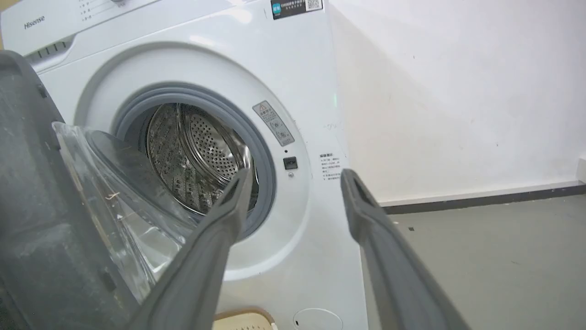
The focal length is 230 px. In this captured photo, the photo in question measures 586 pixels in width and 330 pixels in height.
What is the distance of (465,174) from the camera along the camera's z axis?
0.833 meters

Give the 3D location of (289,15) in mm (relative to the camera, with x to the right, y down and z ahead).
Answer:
(-3, -193, 290)

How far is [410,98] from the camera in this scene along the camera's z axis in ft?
2.510

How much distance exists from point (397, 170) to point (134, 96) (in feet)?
2.800

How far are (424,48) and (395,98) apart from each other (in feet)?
0.563

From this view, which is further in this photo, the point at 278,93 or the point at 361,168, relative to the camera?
the point at 361,168

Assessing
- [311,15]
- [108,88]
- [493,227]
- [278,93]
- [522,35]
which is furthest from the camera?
[493,227]

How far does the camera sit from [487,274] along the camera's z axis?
61.5 centimetres

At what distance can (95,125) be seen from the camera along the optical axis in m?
0.429

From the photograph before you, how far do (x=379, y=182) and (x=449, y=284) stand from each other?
0.405m

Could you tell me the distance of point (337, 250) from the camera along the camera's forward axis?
16.59 inches

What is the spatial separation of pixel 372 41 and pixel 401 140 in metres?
0.359

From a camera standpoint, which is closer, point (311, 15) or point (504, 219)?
point (311, 15)

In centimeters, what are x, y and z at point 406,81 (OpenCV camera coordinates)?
(38.9, -27.5, 74.7)

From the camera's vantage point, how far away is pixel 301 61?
309 mm

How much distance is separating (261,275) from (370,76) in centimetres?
69.4

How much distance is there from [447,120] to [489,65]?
202mm

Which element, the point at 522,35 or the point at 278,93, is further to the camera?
the point at 522,35

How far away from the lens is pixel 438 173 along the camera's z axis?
0.847m

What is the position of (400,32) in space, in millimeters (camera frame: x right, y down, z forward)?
(346, -413, 695)

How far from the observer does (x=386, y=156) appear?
2.811 feet

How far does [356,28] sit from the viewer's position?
2.336 feet

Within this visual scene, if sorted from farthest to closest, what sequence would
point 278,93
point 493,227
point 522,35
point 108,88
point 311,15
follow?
point 493,227 > point 522,35 > point 108,88 > point 278,93 > point 311,15
